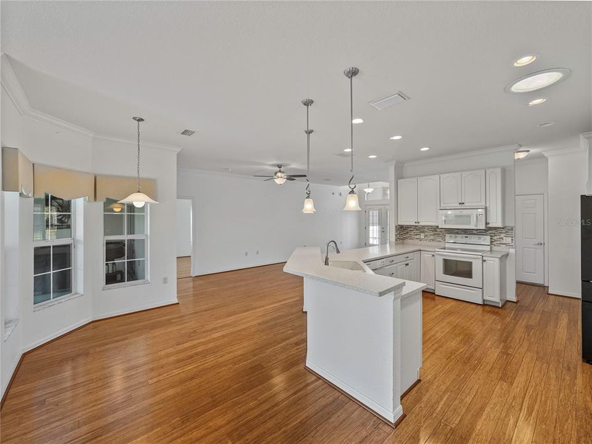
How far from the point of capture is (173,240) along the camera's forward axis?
4504 millimetres

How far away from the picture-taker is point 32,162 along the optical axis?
2.89m

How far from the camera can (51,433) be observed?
5.99ft

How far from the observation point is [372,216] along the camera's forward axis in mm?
10875

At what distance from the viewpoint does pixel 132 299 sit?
4117mm

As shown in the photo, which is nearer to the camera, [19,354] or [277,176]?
[19,354]

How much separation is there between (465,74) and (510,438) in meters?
2.79

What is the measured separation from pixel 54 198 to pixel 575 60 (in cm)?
561

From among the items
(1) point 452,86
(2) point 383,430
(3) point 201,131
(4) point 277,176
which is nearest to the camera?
(2) point 383,430

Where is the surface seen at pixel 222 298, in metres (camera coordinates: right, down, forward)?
(-1.41, 1.46, 4.85)

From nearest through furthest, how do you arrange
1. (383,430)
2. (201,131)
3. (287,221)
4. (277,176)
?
1. (383,430)
2. (201,131)
3. (277,176)
4. (287,221)

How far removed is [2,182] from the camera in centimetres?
219

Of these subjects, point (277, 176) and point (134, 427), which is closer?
point (134, 427)

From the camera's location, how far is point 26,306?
112 inches

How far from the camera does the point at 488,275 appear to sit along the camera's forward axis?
4.25 metres

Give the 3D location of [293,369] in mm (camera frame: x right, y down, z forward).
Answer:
(-28, 1487, 2568)

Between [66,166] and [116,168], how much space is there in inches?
26.0

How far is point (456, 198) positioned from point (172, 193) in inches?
208

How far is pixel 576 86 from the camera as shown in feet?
7.71

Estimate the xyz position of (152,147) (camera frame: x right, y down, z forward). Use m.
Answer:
(-2.39, -1.23, 4.21)

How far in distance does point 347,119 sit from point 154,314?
4.11 m

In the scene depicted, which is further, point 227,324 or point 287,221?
point 287,221

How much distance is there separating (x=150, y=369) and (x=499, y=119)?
4954mm
